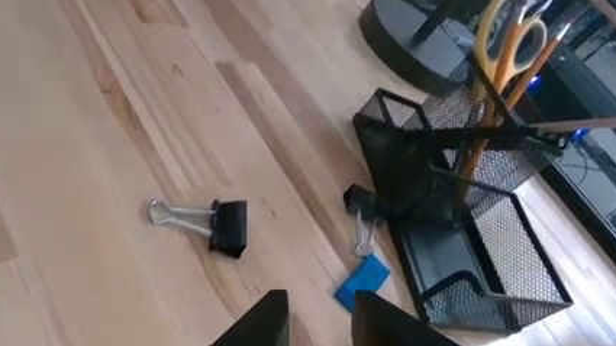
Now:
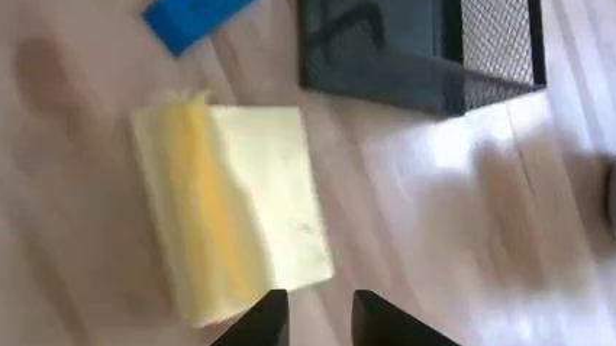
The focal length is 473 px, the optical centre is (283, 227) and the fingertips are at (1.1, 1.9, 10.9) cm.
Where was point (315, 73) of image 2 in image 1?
[428, 316]
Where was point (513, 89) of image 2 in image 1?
[547, 306]
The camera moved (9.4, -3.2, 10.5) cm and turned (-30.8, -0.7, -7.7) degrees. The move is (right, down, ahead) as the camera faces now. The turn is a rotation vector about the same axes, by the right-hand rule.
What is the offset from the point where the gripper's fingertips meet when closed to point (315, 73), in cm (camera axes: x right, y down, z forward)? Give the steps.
Match in image 1: (428, 316)
Lens distortion: small
With the camera's turn undone = (428, 316) rotated by (30.8, 0.7, 7.7) degrees = (444, 75)
Disparity in x = 444 - 315 = 129 px
Pixels from centre = 444 - 283 = 161 px
Depth = (focal length × move right - pixels from centre × move ahead) / disparity = (473 × 9.4 - 161 × 10.5) / 129 = (4446.2 - 1690.5) / 129 = 2755.7 / 129 = 21.4 cm
Right of the camera = (x - centre x) × depth / focal length = (315 - 283) × 21.4 / 473 = 1.4 cm
Down from the camera = (y - centre y) × depth / focal length = (73 - 227) × 21.4 / 473 = -7.0 cm
Offset = (right, down, depth) - fingertips = (1.4, -7.0, 21.4) - (1.1, 1.9, 10.9) = (0.3, -8.9, 10.5) cm
Between the fingers? no
